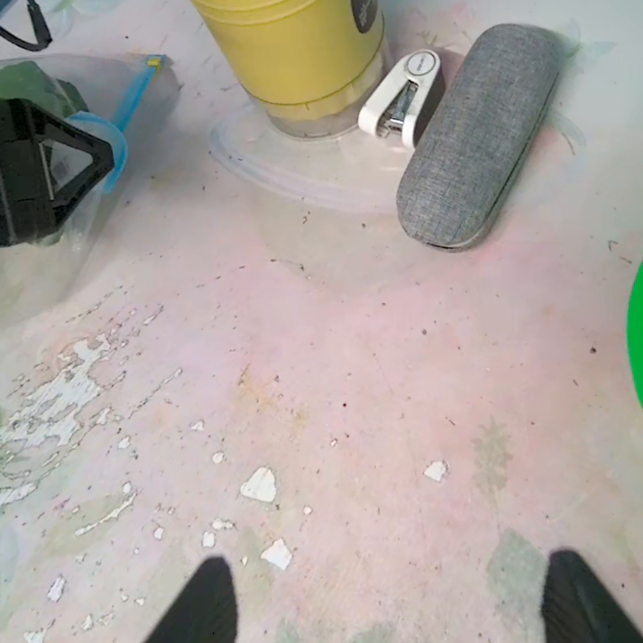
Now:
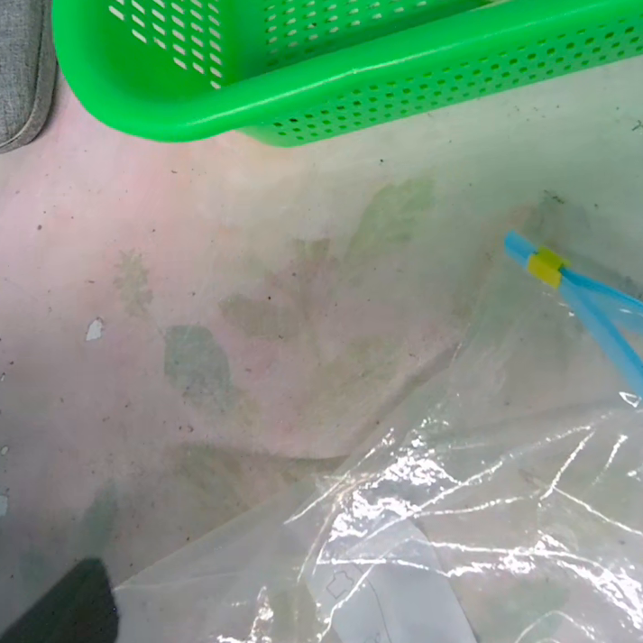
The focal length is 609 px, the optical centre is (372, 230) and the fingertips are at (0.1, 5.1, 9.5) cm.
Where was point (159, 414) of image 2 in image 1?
[464, 603]
